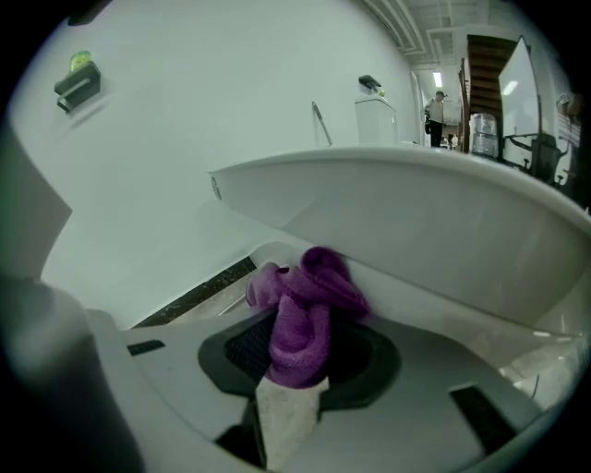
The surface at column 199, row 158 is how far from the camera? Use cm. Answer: Around 41.7 centimeters.
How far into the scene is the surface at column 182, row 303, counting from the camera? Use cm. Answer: It's 51.0 centimeters away.
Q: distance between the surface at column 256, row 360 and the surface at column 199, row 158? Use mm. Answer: ~612 millimeters
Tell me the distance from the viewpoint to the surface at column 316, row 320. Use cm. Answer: Depth: 8.3 centimeters.
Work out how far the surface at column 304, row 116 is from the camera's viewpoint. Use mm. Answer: 614 millimeters or so.
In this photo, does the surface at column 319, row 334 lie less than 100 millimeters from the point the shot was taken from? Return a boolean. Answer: True
